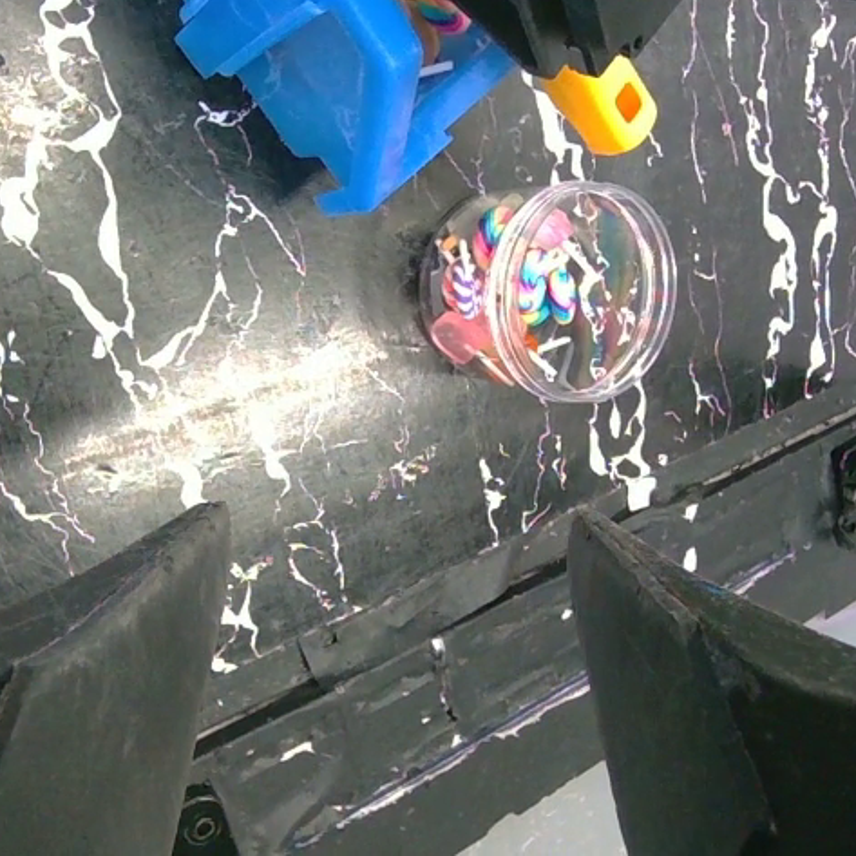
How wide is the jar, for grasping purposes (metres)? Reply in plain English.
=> The physical width of the jar comes out to 0.107 meters.
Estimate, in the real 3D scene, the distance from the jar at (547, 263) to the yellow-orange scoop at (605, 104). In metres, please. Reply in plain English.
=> The distance from the jar at (547, 263) to the yellow-orange scoop at (605, 104) is 0.072 meters.
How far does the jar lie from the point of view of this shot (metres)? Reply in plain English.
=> The camera sees the jar at a depth of 0.306 meters.
